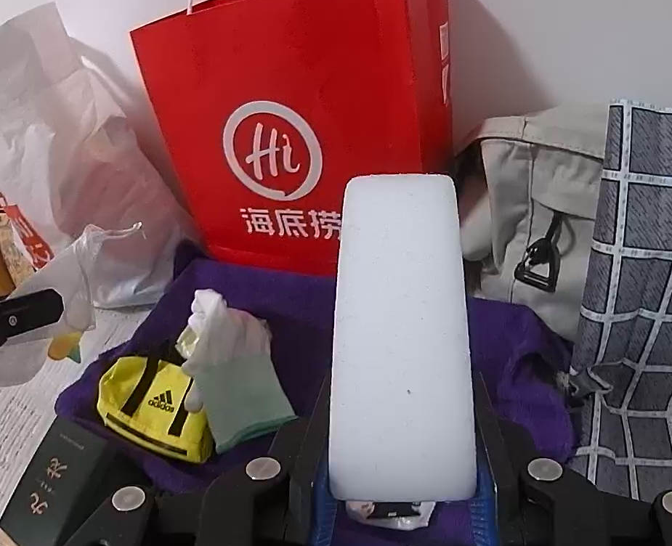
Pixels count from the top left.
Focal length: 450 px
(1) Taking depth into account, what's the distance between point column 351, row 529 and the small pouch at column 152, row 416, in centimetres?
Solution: Roughly 18.2 cm
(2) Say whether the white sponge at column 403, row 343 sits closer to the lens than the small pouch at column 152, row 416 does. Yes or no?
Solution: Yes
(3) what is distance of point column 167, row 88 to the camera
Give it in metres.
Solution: Roughly 0.326 m
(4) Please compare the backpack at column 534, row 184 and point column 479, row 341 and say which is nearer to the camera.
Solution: The backpack at column 534, row 184
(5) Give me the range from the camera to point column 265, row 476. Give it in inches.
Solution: Roughly 2.9 in
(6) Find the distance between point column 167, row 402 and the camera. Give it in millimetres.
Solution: Roughly 335 mm
